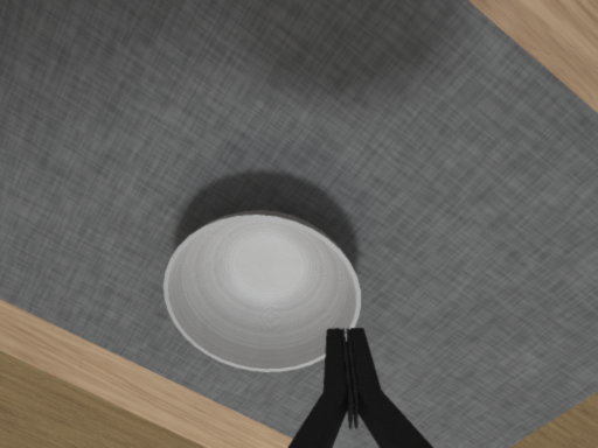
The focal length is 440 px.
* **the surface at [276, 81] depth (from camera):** 26.4 centimeters.
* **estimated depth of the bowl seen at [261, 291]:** 33.7 centimeters.
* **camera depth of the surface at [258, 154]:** 28.7 centimeters.
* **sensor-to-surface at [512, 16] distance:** 24.2 centimeters.
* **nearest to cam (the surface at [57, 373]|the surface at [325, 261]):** The surface at [325, 261].
